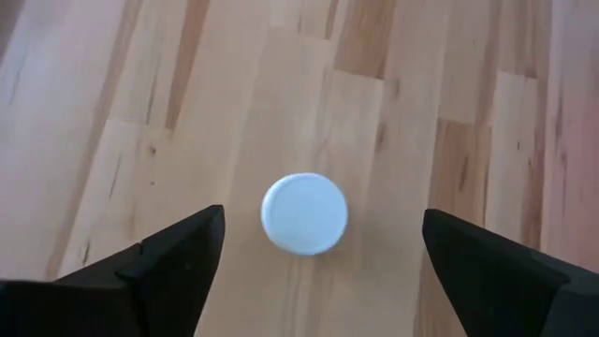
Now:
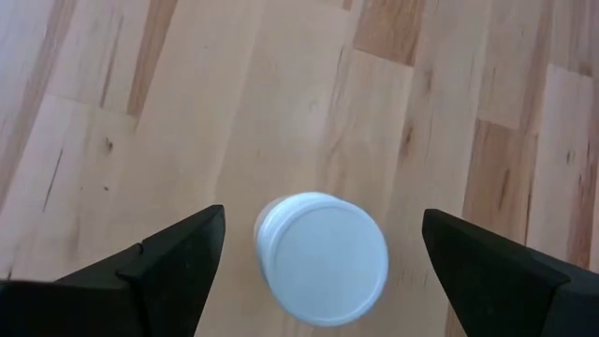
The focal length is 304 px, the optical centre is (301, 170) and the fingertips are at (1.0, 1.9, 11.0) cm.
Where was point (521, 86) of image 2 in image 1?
[475, 89]
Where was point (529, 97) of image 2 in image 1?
[482, 98]
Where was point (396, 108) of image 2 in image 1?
[370, 113]
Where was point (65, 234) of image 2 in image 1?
[125, 217]
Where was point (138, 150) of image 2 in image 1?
[174, 153]
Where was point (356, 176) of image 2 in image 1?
[340, 168]
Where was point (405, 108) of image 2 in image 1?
[378, 113]
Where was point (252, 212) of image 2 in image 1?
[259, 197]
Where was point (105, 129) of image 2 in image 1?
[150, 140]
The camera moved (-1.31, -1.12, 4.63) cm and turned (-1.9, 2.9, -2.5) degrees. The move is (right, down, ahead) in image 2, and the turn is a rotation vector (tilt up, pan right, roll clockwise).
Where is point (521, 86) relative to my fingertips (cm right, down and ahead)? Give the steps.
In image 1: (475, 89)
Lens distortion: small
Corrected for the turn = (475, 89) rotated by (1.9, -2.9, 2.5) degrees = (460, 88)
Parallax in x = 460 − 521 = -61 px
Pixels from centre = 460 − 301 = 159 px
Depth = (focal length × move right − pixels from centre × move ahead) ÷ parallax = (304 × (-1.31) − 159 × 4.63) ÷ (-61) = (-398.24 − 736.17) ÷ (-61) = -1134.41 ÷ (-61) = 18.6 cm
Right of the camera ≈ 13.7 cm
Down from the camera ≈ -5.2 cm
From the fingertips = (right, down, depth) − fingertips = (13.7, -5.2, 18.6) − (1.0, 1.9, 11.0) = (12.7, -7.1, 7.6) cm
Between the fingers? no
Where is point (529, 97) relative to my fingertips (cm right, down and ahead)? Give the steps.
In image 1: (482, 98)
Lens distortion: small
Corrected for the turn = (482, 98) rotated by (1.9, -2.9, 2.5) degrees = (466, 97)
Parallax in x = 466 − 529 = -63 px
Pixels from centre = 466 − 301 = 165 px
Depth = (focal length × move right − pixels from centre × move ahead) ÷ parallax = (304 × (-1.31) − 165 × 4.63) ÷ (-63) = (-398.24 − 763.95) ÷ (-63) = -1162.19 ÷ (-63) = 18.4 cm
Right of the camera ≈ 14.0 cm
Down from the camera ≈ -4.5 cm
From the fingertips = (right, down, depth) − fingertips = (14.0, -4.5, 18.4) − (1.0, 1.9, 11.0) = (13.0, -6.4, 7.4) cm
Between the fingers? no
